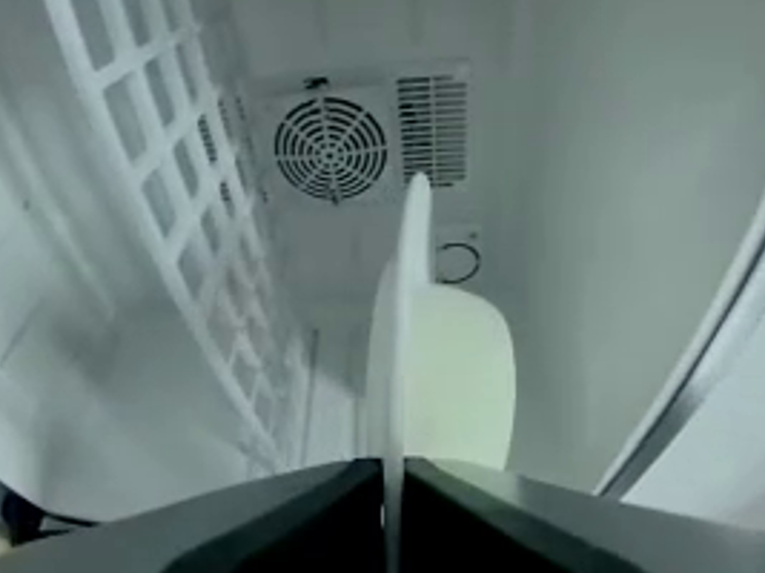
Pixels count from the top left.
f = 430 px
Prompt: I'm about to grab the round fan vent. How wide is it?
Response: 0.079 m

Prompt: In this picture, how far from the camera is the round fan vent?
Response: 0.290 m

